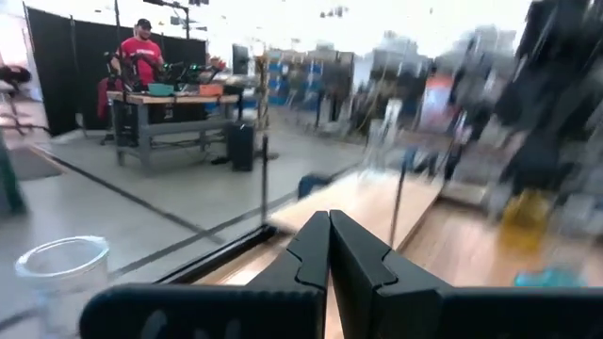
camera distance: the surface at (245, 144) less than the surface at (101, 143)?
1: No
2: Yes

2

camera distance: the surface at (78, 108) less than the surface at (154, 68)?
1: Yes
2: No

2

camera distance: the surface at (97, 150) less than the surface at (106, 190)?
1: No
2: Yes

1

